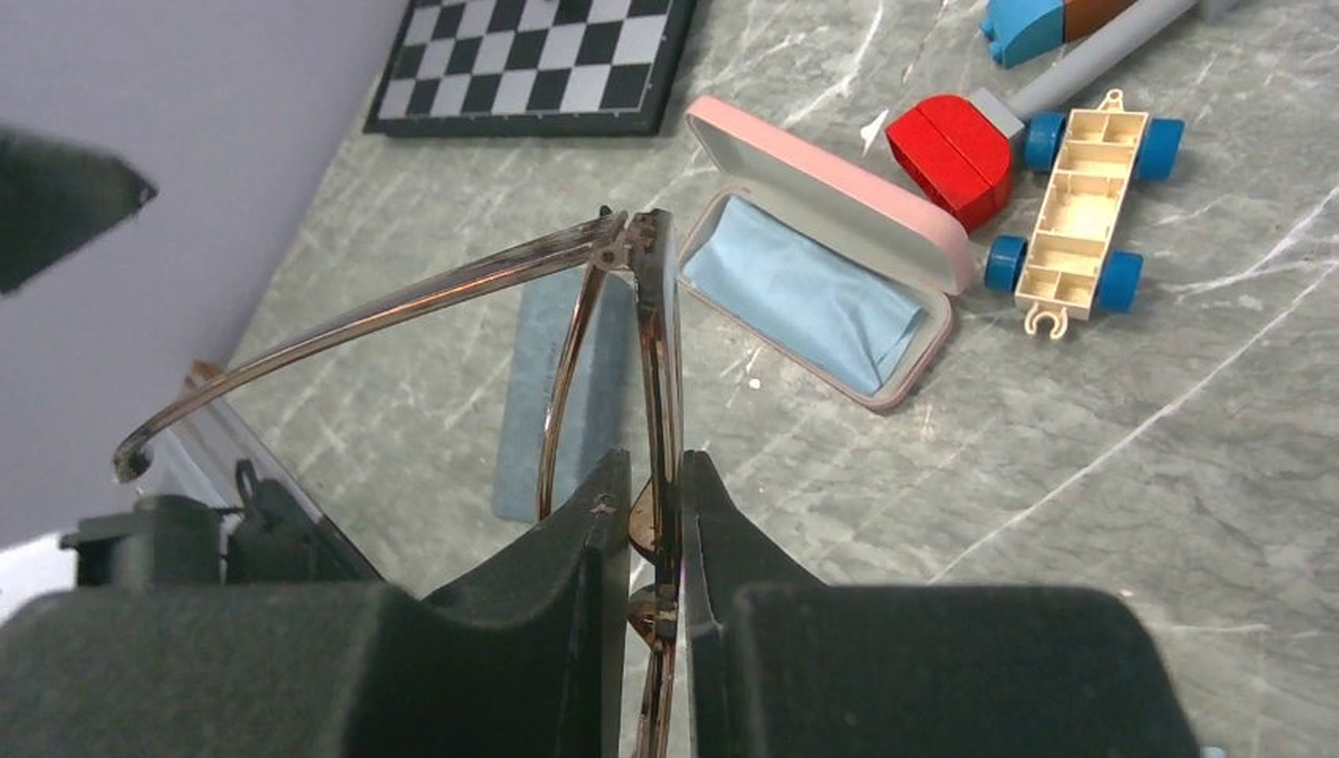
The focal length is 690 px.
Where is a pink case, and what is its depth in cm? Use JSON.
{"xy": [853, 212], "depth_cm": 32.7}
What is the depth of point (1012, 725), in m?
0.029
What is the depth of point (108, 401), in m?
0.645
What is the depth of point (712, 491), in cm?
11.5
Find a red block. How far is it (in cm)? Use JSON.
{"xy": [951, 149], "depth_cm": 33.9}
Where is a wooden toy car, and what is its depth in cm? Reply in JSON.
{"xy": [1109, 146], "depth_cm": 31.3}
